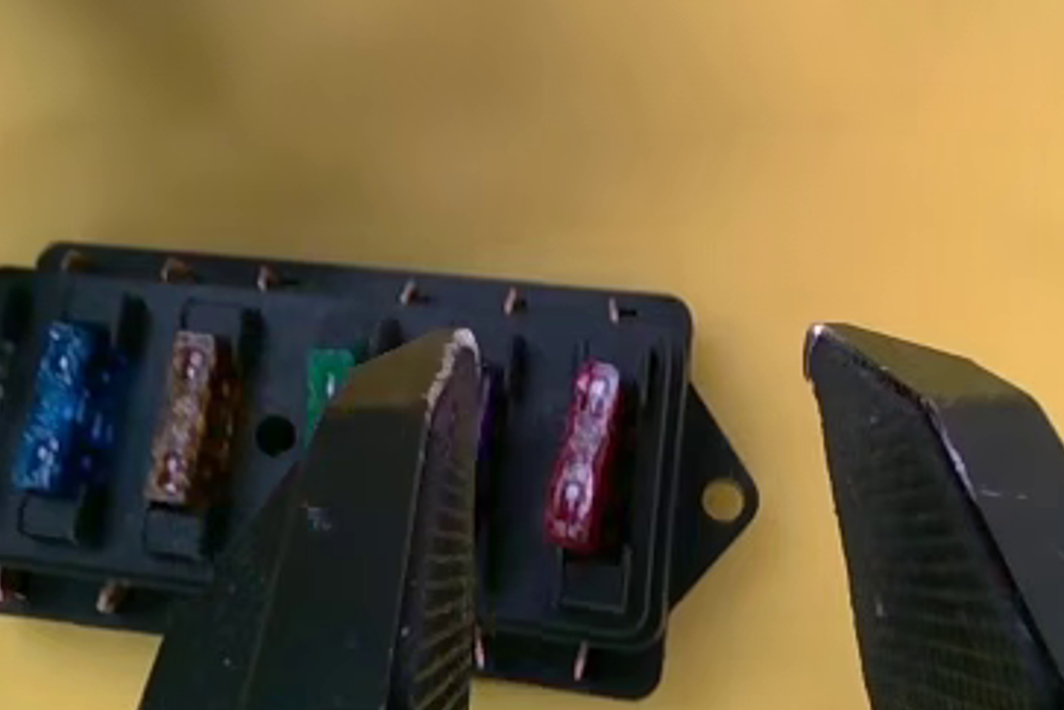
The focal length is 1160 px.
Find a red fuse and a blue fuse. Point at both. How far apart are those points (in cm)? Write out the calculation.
Red fuse: at (584, 465), depth ≈ 12.8 cm
Blue fuse: at (68, 418), depth ≈ 13.6 cm
Gap across the image ≈ 6.0 cm
Depth gap = 13.6 - 12.8 = 0.8 cm
Distance = √(gap across the image² + depth gap²) = √(6.0² + 0.8²) = 6.1 cm
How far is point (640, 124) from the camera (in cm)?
16.5
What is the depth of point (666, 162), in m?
0.164
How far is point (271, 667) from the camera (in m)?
0.061
